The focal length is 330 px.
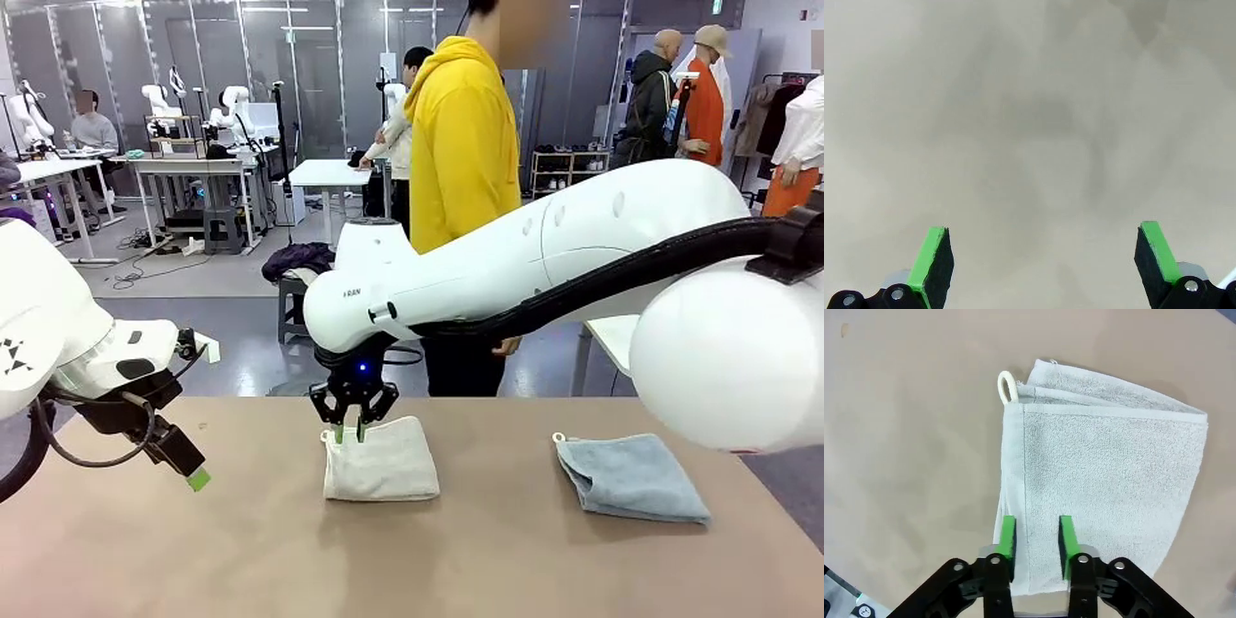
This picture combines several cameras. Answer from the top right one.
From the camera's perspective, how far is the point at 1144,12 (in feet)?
0.874

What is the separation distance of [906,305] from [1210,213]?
0.954 feet

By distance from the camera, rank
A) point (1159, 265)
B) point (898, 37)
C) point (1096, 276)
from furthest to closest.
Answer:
point (1096, 276) → point (898, 37) → point (1159, 265)

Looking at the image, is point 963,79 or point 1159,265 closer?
point 1159,265

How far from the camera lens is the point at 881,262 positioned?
281mm

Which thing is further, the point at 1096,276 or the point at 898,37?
the point at 1096,276

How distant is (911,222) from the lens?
0.279 m

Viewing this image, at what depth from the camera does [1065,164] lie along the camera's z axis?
27.8cm

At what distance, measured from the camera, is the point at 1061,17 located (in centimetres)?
26.5

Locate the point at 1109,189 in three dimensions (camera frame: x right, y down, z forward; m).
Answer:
(0.068, 0.030, 0.281)

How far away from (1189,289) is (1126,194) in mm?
194

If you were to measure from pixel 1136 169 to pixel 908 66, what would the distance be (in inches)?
8.50

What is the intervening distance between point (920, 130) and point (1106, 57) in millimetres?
169

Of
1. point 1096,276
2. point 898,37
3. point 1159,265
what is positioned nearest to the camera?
point 1159,265

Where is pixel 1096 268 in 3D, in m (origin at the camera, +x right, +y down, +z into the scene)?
(0.060, 0.104, 0.287)

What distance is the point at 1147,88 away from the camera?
273mm

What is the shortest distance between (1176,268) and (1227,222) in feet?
0.779

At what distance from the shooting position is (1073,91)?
10.70 inches

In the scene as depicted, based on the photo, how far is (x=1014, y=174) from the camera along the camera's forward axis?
0.277 meters

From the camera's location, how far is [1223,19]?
269 millimetres

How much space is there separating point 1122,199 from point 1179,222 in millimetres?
64

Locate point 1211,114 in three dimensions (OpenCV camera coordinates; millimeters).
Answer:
(169, -36, 277)

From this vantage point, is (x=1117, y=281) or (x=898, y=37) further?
(x=1117, y=281)
